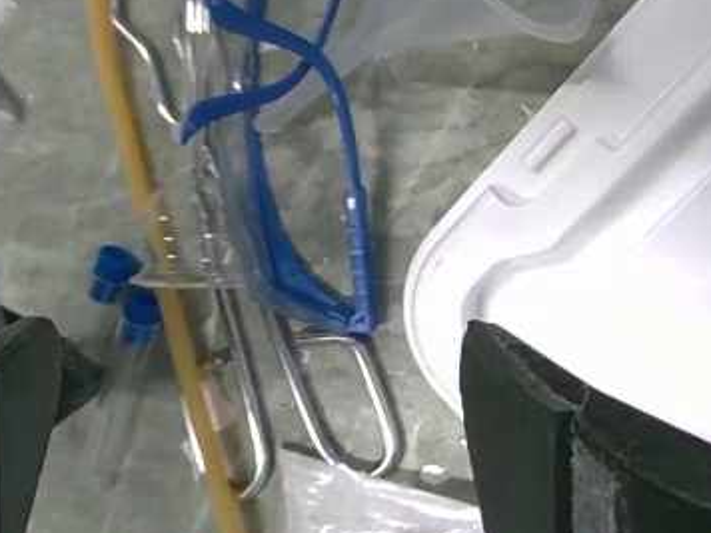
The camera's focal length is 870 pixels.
The surface at (18, 478) — depth, in cm? No need to be exact. Format: JSON
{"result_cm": 13}
Calculate the distance from the surface at (260, 460) to the surface at (18, 478). Use cm. No need to be exact. Format: JSON
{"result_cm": 16}
which one closer to camera, the surface at (292, 370) or the surface at (576, 242)? Format: JSON
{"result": "surface at (576, 242)"}
How far off is the surface at (188, 412) from whoever took this picture, in cm? No need to be exact. Format: JSON
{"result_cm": 29}
What's the depth of the surface at (146, 278) in this frame, in cm? No need to be exact. Format: JSON
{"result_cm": 30}
Tell me how far into the scene the surface at (260, 460) sits, measured from the camera. Use cm. No need to be exact. Format: JSON
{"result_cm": 29}
how far is it the surface at (576, 242) to the surface at (146, 278)
Use cm. No need to be exact. Format: JSON
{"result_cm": 15}
